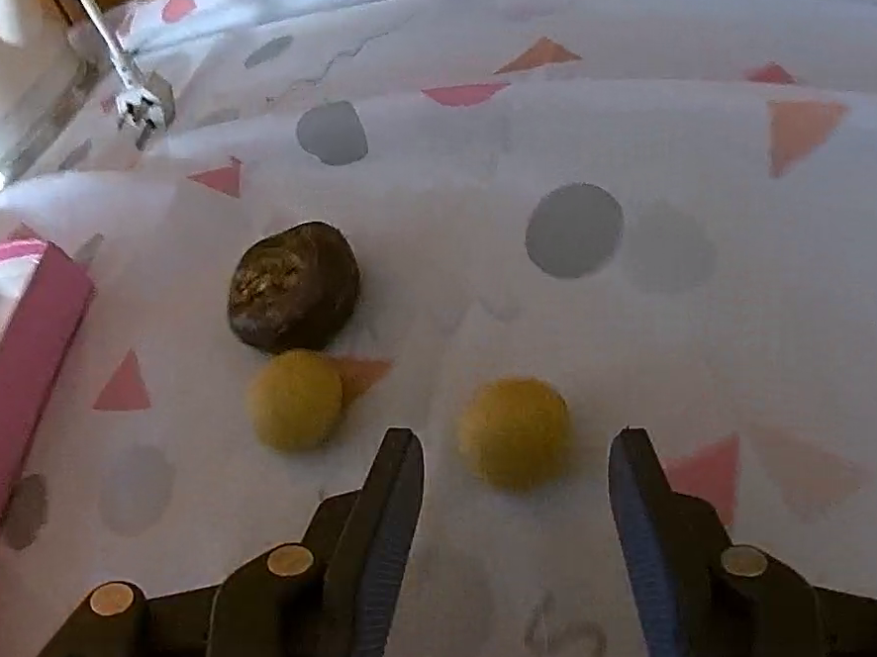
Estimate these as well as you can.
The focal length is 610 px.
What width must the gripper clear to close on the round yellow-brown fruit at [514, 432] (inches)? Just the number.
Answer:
1.0
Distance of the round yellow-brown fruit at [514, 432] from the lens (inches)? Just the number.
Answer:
5.2
